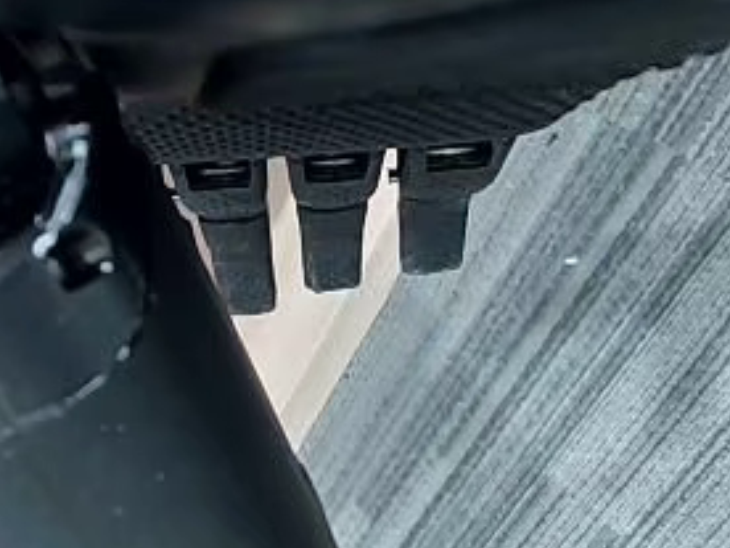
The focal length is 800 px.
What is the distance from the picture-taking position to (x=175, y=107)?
7.4 cm

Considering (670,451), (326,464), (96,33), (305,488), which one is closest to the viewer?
(96,33)

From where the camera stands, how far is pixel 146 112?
7.5 cm

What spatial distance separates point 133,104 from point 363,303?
689mm

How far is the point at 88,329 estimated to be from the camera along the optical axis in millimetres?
60

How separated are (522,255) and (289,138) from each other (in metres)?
0.652

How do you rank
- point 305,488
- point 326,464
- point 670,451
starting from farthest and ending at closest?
point 326,464, point 670,451, point 305,488

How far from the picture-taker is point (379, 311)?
2.577ft

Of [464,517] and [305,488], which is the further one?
[464,517]

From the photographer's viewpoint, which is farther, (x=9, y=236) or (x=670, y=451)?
(x=670, y=451)

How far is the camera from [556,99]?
0.081 meters

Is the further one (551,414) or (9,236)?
(551,414)

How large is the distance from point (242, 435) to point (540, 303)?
0.660m

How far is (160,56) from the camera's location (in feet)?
0.203

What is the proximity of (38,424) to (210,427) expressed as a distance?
0.015 meters

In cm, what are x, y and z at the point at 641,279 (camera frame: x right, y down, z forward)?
(21.1, 0.7, 67.7)

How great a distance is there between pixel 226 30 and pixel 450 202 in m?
0.092

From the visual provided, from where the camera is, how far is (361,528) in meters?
0.788

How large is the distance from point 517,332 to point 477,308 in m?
0.041

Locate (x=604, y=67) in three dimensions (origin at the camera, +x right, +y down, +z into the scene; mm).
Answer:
(18, -16, 70)

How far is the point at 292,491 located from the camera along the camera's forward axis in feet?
0.251

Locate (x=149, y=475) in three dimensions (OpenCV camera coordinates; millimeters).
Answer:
(-18, 17, 65)

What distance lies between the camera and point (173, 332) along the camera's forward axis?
66 mm
